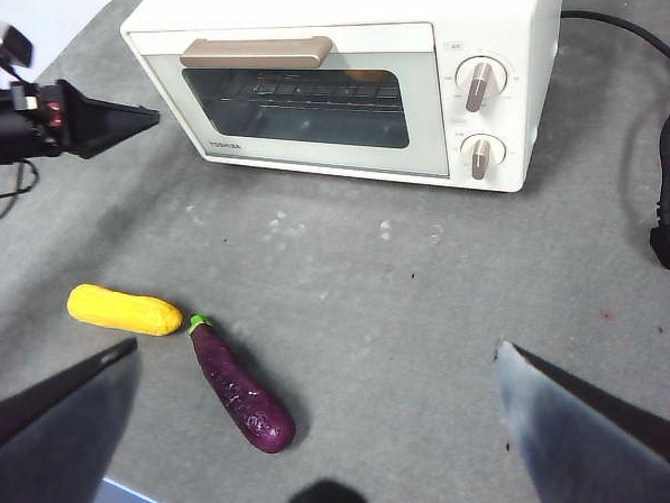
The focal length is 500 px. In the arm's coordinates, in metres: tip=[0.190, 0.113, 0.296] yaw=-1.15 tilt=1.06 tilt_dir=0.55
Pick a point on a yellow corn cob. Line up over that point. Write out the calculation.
Yellow corn cob: at (92, 304)
Going straight down, the gripper lands: below the image
Error right in the image ~ -0.291 m
Error up in the image ~ 0.214 m
Image right, in the arm's axes = (cos(yaw), sin(yaw)) = (cos(-1.15), sin(-1.15)) = (0.408, -0.913)
Image up, in the arm's axes = (-sin(yaw), cos(yaw)) = (0.913, 0.408)
Move = error right * image right + error up * image up = -0.291 * (0.408, -0.913) + 0.214 * (0.913, 0.408) = (0.077, 0.353) m
Goal = tip + move = (0.190, 0.113) + (0.077, 0.353) = (0.267, 0.466) m
Distance to move = sqrt(0.077**2 + 0.353**2) = 0.361 m
Lined up to begin with (within 0.02 m)? 0.361 >= 0.02, so no
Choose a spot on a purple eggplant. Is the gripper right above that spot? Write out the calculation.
Purple eggplant: at (262, 418)
Going straight down, the gripper lands: below the image
Error right in the image ~ -0.102 m
Error up in the image ~ 0.082 m
Image right, in the arm's axes = (cos(yaw), sin(yaw)) = (cos(-1.15), sin(-1.15)) = (0.408, -0.913)
Image up, in the arm's axes = (-sin(yaw), cos(yaw)) = (0.913, 0.408)
Move = error right * image right + error up * image up = -0.102 * (0.408, -0.913) + 0.082 * (0.913, 0.408) = (0.033, 0.127) m
Goal = tip + move = (0.190, 0.113) + (0.033, 0.127) = (0.223, 0.240) m
Distance to move = sqrt(0.033**2 + 0.127**2) = 0.131 m
Lined up (within 0.02 m)? 0.131 >= 0.02, so no
